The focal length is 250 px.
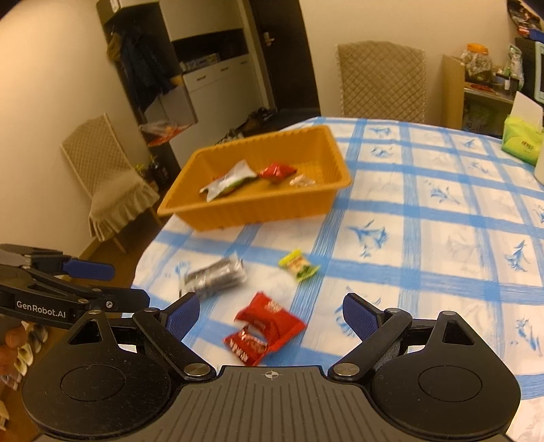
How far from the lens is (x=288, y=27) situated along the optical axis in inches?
89.17

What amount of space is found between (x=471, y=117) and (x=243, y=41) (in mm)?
2694

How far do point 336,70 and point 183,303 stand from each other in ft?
4.868

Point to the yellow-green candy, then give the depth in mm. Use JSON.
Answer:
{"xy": [299, 265], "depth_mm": 291}

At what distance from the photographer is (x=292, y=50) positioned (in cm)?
246.2

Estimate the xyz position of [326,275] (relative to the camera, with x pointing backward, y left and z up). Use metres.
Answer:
(-0.287, -0.063, -0.046)

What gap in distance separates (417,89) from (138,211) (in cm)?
179.2

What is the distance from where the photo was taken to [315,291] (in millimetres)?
274

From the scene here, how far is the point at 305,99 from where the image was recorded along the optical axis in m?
2.892

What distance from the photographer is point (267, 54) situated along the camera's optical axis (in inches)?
103.66

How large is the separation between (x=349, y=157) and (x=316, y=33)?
44.09 inches

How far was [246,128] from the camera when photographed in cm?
271.4

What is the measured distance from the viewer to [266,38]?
2.457 metres

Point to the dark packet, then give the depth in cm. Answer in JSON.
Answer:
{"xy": [214, 277], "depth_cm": 29.1}

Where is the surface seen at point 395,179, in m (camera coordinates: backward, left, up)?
(-0.388, -0.209, 0.095)

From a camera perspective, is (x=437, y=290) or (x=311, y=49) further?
(x=311, y=49)

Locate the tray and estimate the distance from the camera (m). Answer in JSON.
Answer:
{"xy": [248, 207], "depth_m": 0.345}

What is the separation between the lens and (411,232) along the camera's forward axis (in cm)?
30.0

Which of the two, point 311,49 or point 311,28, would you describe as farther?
point 311,49

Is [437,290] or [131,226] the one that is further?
[131,226]
